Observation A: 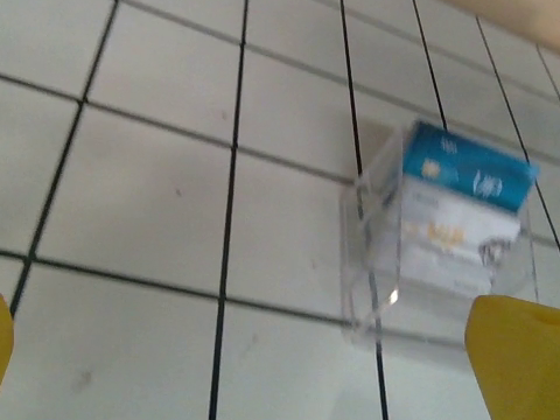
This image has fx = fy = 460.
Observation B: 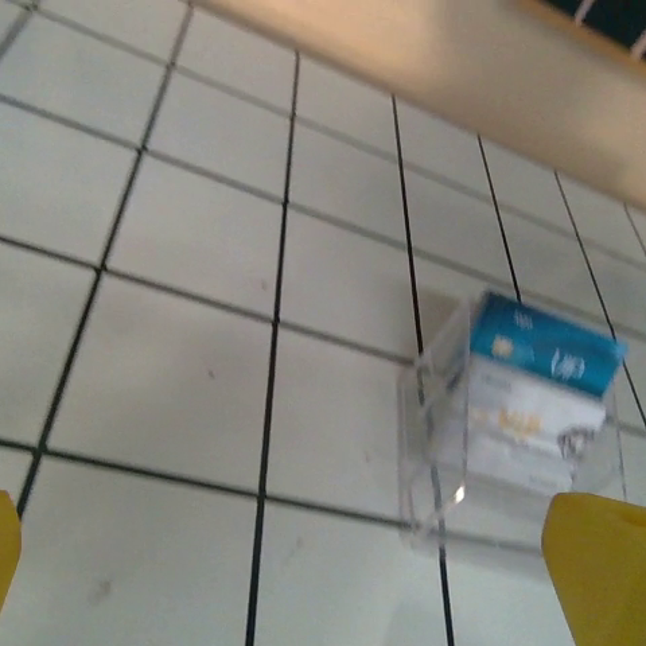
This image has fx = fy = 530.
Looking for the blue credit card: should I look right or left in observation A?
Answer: right
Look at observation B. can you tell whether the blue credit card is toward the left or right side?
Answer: right
